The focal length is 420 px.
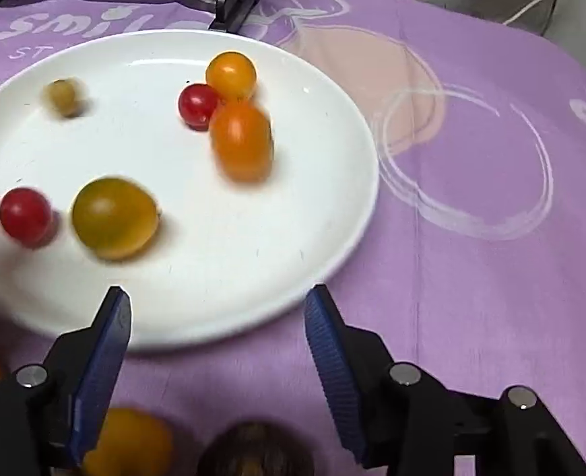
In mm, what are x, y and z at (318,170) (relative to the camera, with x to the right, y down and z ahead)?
(15, -40, 246)

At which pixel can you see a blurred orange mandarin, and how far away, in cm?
(240, 141), 21.3 cm

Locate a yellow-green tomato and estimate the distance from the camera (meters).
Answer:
[114,216], 0.170 meters

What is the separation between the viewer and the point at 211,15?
363 mm

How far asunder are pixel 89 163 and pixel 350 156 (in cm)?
15.9

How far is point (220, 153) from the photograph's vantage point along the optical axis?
219mm

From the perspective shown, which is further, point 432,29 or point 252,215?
point 432,29

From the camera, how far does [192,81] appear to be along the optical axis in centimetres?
28.8

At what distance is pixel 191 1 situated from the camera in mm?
367

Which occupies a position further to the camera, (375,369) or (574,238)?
(574,238)

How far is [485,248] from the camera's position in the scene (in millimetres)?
231

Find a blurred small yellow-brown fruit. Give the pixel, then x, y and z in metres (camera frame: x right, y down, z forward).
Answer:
[62,96], at (-0.152, -0.093, 0.234)

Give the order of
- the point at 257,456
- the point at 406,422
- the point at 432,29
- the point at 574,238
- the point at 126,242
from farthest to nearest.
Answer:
1. the point at 432,29
2. the point at 574,238
3. the point at 126,242
4. the point at 257,456
5. the point at 406,422

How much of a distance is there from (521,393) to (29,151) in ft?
0.926

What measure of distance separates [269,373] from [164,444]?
6.2 centimetres

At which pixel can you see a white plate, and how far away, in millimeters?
[281,289], 175 millimeters

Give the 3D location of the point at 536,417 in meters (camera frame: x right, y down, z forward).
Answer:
(0.052, 0.038, 0.070)

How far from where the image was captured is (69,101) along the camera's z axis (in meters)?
0.239

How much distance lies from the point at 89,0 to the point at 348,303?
417mm

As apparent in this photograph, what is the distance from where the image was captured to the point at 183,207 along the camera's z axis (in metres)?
0.222

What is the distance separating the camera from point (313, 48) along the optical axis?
333mm
